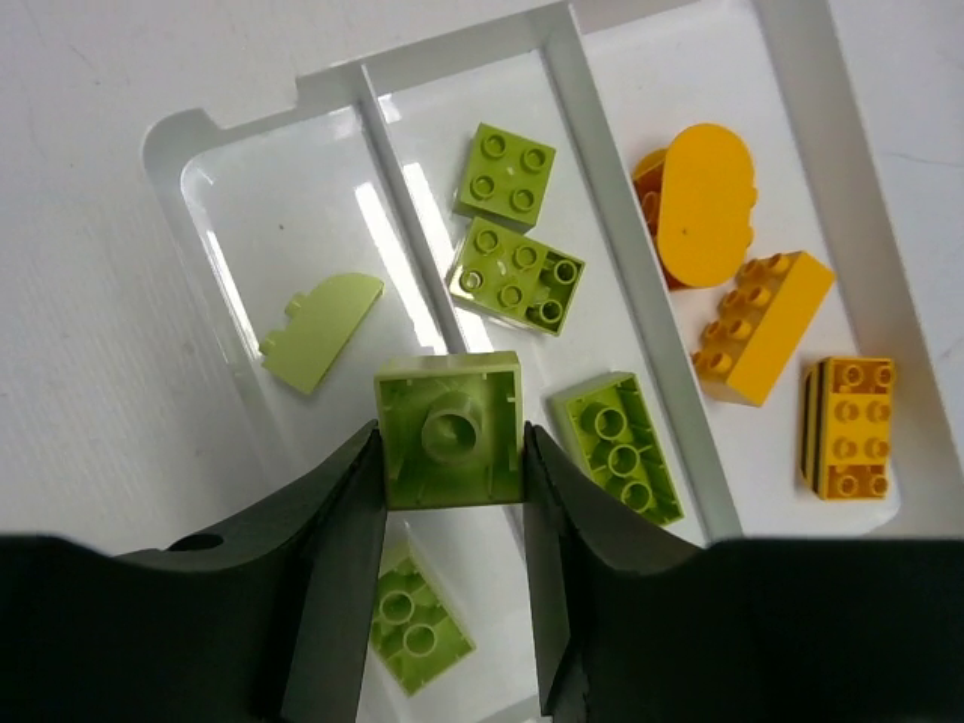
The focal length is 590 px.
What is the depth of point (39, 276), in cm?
21.7
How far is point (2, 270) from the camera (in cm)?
21.4
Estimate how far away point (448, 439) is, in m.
0.134
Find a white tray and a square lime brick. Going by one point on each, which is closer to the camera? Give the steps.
White tray: at (320, 189), depth ~ 23.1 cm
Square lime brick: at (449, 410), depth ~ 12.8 cm
Compare the depths: 12.8 < 23.1
Closer to the camera: square lime brick
